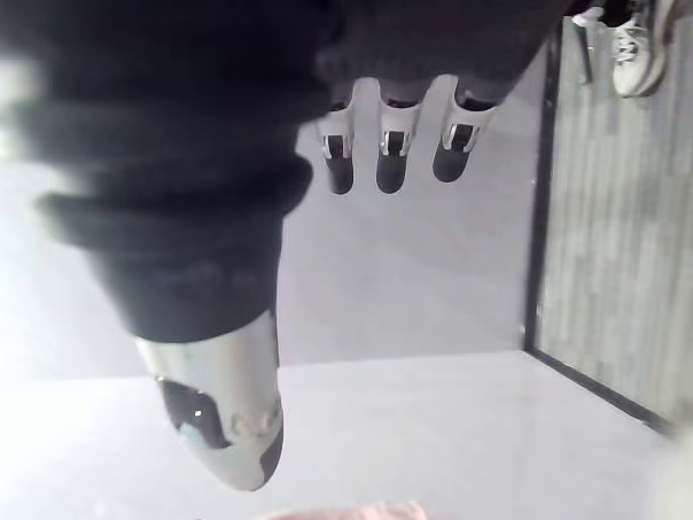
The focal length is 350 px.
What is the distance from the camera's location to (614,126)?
0.87m

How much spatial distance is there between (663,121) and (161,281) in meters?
1.03

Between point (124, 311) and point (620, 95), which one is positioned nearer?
point (124, 311)

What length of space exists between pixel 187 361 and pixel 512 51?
114mm

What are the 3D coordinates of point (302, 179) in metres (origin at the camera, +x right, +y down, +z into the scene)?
(-0.008, -0.015, 0.066)

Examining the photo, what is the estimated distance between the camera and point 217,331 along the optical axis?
0.257ft

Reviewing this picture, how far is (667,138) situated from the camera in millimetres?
748

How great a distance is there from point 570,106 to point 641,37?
0.23 metres

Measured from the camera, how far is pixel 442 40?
0.209 ft

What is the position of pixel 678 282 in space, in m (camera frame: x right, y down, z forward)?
(0.694, 0.048, 0.735)

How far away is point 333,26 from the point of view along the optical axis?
0.05 m

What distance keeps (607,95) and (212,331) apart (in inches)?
44.55

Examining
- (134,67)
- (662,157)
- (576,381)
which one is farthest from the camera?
(576,381)

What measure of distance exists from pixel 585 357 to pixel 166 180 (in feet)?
3.90

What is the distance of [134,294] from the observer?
2.45 inches

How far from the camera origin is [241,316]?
80 mm

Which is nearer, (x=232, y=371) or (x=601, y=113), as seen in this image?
(x=232, y=371)

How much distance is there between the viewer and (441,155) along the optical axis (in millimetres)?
181

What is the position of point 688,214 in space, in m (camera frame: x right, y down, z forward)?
(0.689, -0.092, 0.713)

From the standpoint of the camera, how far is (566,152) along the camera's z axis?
1008mm

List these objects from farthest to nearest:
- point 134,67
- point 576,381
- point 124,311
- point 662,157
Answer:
point 576,381
point 662,157
point 124,311
point 134,67

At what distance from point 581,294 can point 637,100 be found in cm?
48.7

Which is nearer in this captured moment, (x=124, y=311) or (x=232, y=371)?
(x=124, y=311)
